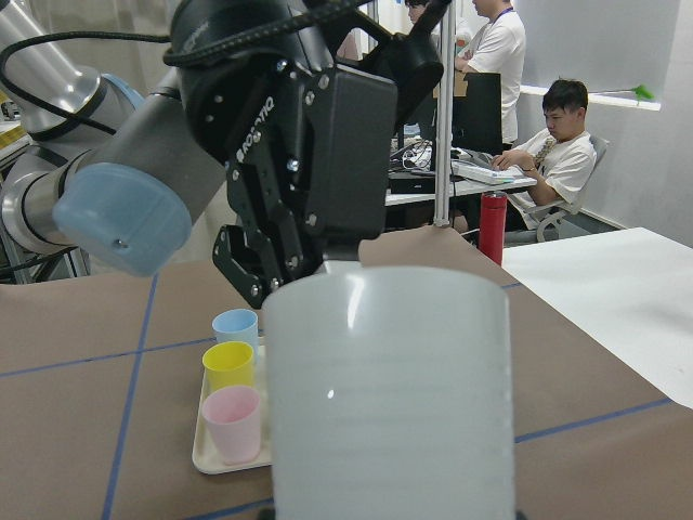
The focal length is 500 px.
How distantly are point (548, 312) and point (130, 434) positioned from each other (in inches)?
30.34

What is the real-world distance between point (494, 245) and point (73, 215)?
116.8 cm

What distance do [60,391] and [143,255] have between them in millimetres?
677

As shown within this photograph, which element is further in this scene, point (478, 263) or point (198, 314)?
point (478, 263)

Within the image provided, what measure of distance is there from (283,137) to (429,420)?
0.143 meters

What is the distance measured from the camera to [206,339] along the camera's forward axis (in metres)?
0.961

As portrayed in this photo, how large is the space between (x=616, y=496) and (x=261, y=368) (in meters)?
0.552

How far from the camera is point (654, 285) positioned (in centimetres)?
126.5

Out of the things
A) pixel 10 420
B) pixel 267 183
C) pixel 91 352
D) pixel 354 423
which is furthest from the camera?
pixel 91 352

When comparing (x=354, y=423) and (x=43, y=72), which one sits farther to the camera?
(x=43, y=72)

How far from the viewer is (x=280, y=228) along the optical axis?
0.727 feet

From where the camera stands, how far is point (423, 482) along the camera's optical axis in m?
0.141

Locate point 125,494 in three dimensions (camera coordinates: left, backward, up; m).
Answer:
(0.285, -0.639, -0.302)

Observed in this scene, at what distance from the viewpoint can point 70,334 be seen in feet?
3.294

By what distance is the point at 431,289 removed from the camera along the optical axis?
147 millimetres

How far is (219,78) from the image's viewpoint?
9.22 inches

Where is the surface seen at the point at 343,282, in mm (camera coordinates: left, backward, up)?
(1, -147, -7)

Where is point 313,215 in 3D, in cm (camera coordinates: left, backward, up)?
(1.4, -20.4, 1.8)

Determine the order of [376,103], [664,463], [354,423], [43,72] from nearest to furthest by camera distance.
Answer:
1. [354,423]
2. [376,103]
3. [43,72]
4. [664,463]

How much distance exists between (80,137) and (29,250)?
0.114 metres

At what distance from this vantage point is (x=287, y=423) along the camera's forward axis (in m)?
0.157

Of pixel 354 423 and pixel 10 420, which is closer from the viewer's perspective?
pixel 354 423

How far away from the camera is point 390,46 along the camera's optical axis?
0.862ft
